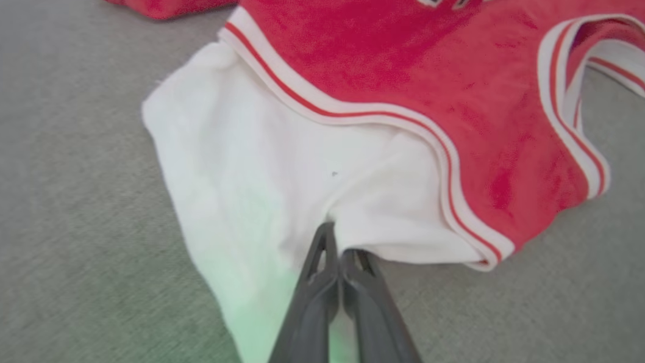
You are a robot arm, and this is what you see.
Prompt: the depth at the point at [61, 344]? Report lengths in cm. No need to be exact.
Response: 10 cm

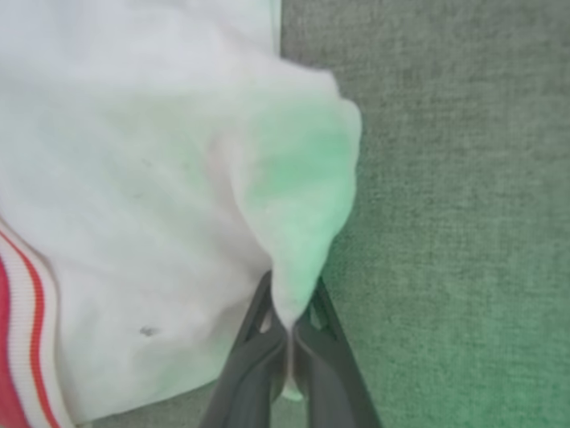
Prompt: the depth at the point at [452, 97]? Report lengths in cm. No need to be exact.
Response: 8 cm

